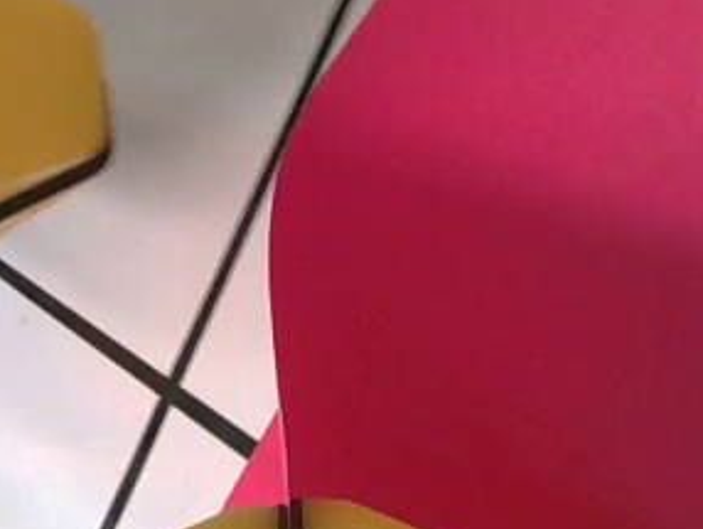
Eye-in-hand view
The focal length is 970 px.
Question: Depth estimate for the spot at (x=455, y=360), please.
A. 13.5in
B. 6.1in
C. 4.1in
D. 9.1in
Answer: B

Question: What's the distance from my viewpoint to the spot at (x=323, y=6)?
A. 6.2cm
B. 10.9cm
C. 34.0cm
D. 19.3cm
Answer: D

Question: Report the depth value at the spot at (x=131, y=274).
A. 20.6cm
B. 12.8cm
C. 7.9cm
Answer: A

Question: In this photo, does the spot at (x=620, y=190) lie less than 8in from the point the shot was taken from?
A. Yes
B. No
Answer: A

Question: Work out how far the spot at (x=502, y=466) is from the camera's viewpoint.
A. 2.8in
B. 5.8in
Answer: B

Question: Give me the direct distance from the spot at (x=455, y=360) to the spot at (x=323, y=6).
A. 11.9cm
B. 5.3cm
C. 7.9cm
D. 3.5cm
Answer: C

